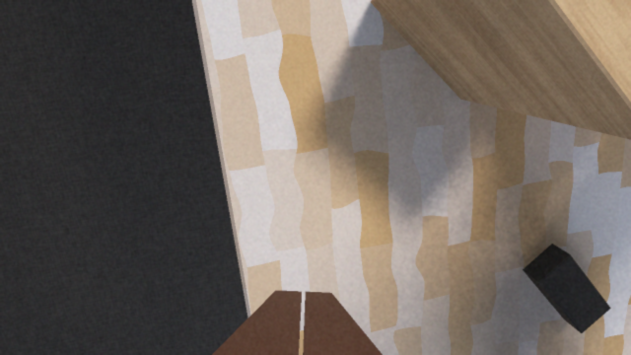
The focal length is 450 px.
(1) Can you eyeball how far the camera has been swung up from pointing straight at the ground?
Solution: About 20 degrees.
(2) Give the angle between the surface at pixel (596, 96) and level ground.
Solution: About 90 degrees.
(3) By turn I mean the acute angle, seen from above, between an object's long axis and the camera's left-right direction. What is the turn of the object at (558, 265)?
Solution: About 48 degrees.
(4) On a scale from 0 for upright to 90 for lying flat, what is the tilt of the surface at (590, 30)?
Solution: About 90 degrees.
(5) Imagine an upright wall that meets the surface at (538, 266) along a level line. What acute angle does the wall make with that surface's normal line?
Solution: About 90 degrees.
